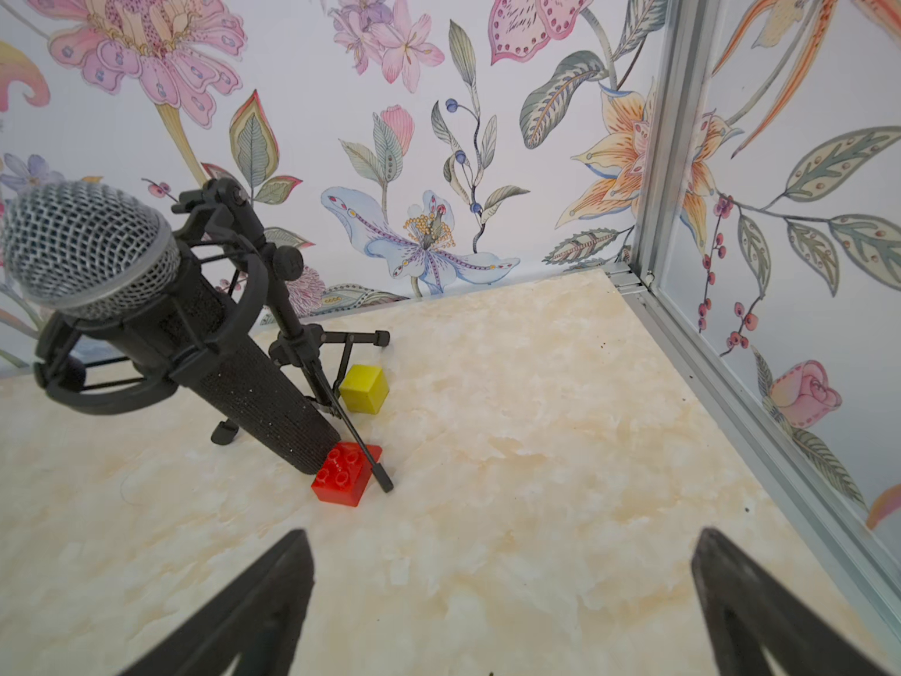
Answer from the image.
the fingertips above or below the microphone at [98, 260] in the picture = Below.
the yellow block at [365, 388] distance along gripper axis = 22.2 centimetres.
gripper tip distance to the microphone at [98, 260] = 17.4 centimetres.
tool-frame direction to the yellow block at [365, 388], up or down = Down.
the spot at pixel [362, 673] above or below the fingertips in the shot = Below.
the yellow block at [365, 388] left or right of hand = Left.
